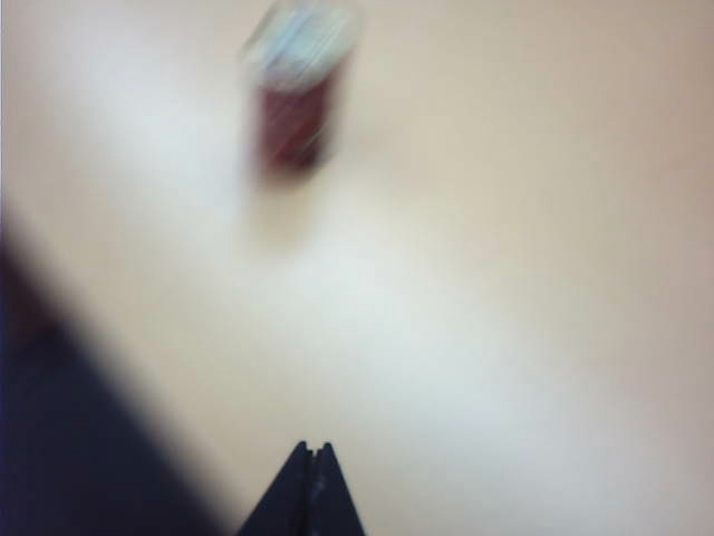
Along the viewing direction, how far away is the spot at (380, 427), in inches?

9.5

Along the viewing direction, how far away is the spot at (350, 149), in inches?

13.6

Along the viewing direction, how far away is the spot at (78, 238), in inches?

10.6

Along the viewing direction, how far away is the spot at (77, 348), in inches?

9.4

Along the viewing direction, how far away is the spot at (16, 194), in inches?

11.0

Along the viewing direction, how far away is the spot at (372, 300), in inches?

11.0

